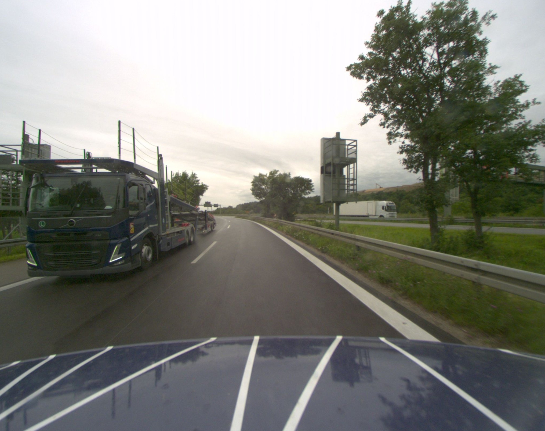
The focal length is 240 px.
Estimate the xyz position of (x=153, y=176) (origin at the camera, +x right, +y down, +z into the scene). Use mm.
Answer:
(-3748, -1195, 7377)

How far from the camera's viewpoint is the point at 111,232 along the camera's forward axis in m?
5.54

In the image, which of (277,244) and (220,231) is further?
(220,231)

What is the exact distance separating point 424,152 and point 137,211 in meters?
9.37

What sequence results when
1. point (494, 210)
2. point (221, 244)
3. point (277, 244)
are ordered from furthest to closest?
point (494, 210), point (221, 244), point (277, 244)

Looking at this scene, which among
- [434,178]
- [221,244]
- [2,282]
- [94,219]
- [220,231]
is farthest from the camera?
[220,231]

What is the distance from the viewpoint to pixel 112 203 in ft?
20.0

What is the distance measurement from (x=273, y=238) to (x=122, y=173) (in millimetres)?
9958

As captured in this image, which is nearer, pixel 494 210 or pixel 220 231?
pixel 494 210

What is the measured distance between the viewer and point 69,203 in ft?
22.1

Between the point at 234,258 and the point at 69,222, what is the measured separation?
506 cm

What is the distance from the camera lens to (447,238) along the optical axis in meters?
9.28

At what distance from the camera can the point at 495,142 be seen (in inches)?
506

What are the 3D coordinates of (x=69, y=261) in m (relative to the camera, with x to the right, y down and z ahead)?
(-4.82, 1.08, 5.45)

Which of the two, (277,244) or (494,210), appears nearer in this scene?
(277,244)

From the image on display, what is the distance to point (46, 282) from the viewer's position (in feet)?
20.3

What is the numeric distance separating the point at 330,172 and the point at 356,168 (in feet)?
5.17

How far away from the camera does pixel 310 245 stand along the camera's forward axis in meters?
10.8

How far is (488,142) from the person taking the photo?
1232 centimetres

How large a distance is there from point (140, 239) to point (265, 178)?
39.1m

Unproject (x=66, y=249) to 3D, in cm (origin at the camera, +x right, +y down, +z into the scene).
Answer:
(-489, 81, 545)

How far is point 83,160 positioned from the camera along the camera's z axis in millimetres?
7675

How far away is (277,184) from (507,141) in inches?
998
